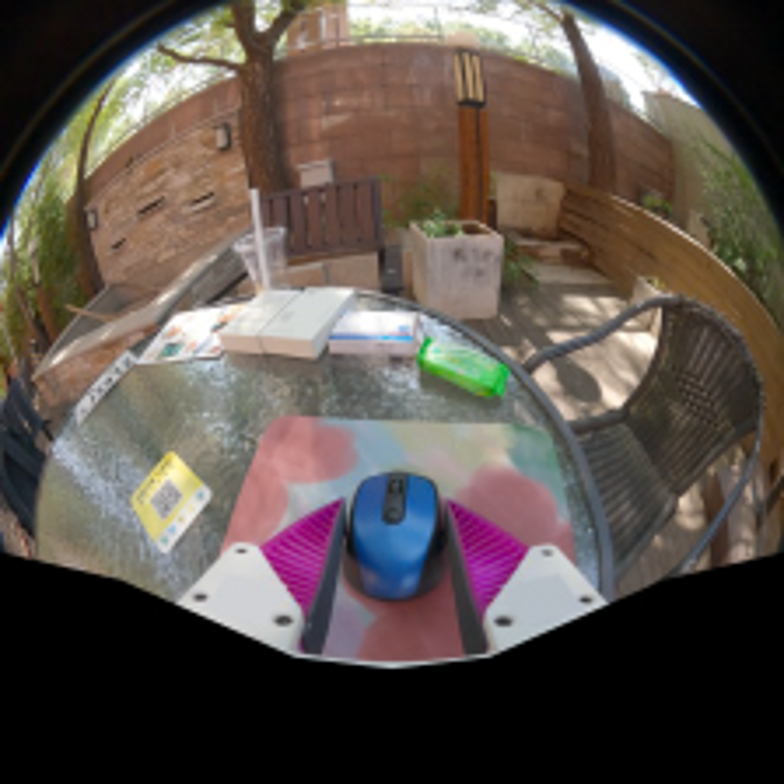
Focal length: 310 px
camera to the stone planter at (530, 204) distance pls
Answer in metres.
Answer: Around 2.576 m.
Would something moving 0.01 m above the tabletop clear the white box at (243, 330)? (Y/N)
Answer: N.
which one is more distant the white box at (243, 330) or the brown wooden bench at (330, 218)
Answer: The brown wooden bench lies farther out.
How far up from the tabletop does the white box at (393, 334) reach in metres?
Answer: I'd say 0.017 m.
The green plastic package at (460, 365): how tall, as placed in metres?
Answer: It stands 0.020 m high.
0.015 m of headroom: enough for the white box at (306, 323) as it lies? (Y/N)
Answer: N.
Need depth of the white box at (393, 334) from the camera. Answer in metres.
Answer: Looks like 0.335 m.
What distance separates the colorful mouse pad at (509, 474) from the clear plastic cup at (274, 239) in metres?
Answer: Roughly 0.430 m in a straight line.
